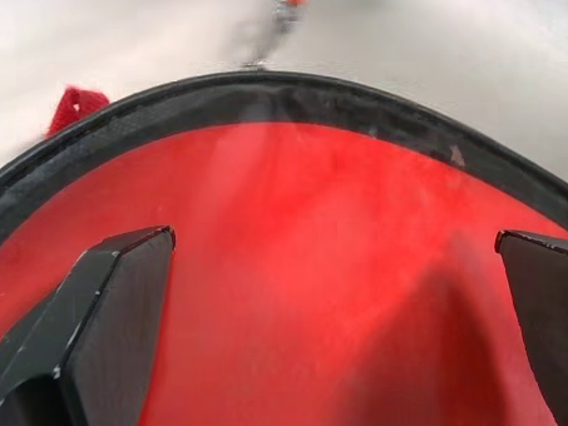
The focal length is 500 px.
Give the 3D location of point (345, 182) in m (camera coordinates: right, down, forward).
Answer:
(0.016, -0.008, 0.132)

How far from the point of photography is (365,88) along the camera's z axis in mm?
150

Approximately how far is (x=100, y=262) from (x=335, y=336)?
5.2 cm

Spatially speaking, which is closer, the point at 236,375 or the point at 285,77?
the point at 236,375

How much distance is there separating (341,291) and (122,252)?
2.00 inches

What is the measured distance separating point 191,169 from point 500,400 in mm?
87

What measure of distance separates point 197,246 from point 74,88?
6.6 centimetres

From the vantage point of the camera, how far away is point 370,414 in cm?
9.7

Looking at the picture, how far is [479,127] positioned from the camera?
0.573 ft

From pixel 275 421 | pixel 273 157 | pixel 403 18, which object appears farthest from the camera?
pixel 403 18

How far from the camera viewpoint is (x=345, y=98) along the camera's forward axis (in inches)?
5.81

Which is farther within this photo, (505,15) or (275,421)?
(505,15)

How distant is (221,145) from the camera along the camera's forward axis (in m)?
0.131

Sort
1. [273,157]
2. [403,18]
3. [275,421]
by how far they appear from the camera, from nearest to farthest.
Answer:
1. [275,421]
2. [273,157]
3. [403,18]

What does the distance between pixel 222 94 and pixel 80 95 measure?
41mm

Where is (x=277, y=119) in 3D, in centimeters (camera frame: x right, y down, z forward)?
(-0.2, -2.6, 14.0)

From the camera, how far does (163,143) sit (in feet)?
0.421

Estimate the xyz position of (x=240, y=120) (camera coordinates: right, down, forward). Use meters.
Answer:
(-0.012, -0.025, 0.137)

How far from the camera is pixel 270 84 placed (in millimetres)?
143

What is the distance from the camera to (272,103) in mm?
141

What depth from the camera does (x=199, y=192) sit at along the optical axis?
0.400 feet

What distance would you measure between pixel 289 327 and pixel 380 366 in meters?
0.021

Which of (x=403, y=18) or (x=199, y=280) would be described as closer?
(x=199, y=280)
